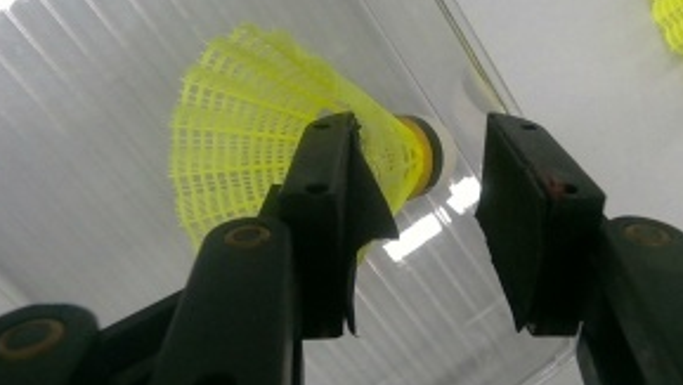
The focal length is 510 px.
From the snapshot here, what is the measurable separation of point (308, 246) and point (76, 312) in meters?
0.033

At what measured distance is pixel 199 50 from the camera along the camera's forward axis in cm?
16.9

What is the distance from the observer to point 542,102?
183 mm

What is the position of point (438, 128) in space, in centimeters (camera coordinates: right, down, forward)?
(3.5, -2.3, 18.1)

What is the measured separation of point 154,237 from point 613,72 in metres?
0.176

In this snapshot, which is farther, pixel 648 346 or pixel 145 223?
pixel 145 223

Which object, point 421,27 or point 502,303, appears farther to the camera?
point 502,303

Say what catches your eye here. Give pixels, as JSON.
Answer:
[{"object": "yellow plastic shuttlecock", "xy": [251, 124]}]

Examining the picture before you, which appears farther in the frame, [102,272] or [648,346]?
[102,272]

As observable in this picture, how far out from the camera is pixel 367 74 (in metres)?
0.175

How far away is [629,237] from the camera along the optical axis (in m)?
0.073

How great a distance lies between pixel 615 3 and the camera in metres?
0.177

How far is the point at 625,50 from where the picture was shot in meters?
0.181

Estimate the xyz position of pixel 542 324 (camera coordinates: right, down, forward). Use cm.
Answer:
(3.4, 2.3, 8.4)

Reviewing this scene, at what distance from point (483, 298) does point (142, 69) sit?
146mm

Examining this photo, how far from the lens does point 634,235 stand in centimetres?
7.4

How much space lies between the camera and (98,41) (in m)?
0.166

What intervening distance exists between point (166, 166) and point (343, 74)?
6.7 centimetres
